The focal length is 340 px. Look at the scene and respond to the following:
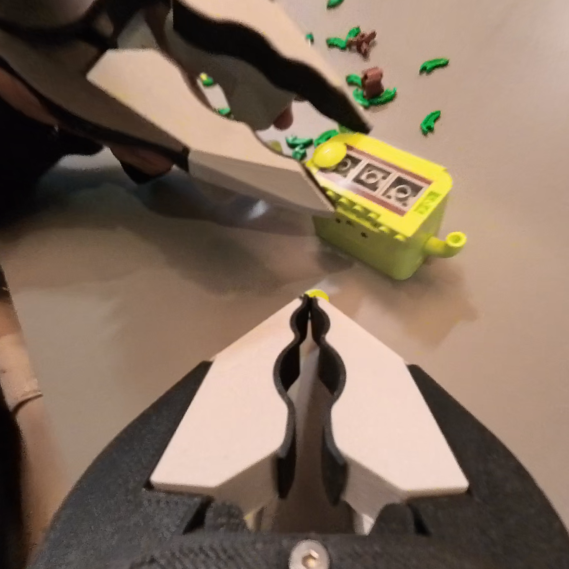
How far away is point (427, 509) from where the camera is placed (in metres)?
0.05

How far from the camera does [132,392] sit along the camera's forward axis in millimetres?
179

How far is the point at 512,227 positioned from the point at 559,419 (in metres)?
0.10

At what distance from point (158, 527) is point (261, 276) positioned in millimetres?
147

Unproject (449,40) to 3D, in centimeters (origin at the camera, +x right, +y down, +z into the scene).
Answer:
(11.7, -16.6, 25.1)

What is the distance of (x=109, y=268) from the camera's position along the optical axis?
22.7cm

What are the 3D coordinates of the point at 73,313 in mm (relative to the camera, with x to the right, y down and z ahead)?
(-127, 20, 216)

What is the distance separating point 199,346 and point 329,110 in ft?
0.44

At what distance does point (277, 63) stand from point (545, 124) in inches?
6.12

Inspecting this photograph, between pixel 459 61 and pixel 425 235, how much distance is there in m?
0.16

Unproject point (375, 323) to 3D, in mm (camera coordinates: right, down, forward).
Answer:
(46, 21, 162)

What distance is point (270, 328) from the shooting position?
0.11m

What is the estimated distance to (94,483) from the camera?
63 millimetres

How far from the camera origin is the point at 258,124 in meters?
0.20

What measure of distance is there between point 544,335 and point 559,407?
0.104 feet

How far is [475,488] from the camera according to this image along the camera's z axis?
0.185 ft

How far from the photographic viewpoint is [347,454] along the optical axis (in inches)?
2.55

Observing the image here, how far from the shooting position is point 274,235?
20.6 cm
